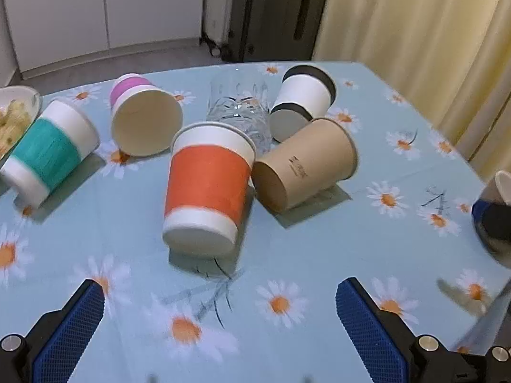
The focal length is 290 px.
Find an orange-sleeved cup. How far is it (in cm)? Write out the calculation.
Position in the image: (212, 156)
Endpoints: (191, 254), (219, 122)
Apparent size = √((219 - 191)² + (254 - 122)²) = 135 px
Physical size ≈ 10.7 cm
Depth = focal length · physical size / apparent size = 290 · 10.7 / 135 = 23.0 cm
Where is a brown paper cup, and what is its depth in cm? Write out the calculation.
Position in the image: (320, 156)
Endpoints: (288, 138), (317, 192)
Apparent size = √((317 - 288)² + (192 - 138)²) = 61 px
Physical size ≈ 5.5 cm
Depth = focal length · physical size / apparent size = 290 · 5.5 / 61 = 26.1 cm
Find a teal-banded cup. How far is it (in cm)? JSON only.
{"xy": [64, 135], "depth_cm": 23.7}
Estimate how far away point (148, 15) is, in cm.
124.5
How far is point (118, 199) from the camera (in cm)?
26.6
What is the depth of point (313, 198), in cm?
28.8
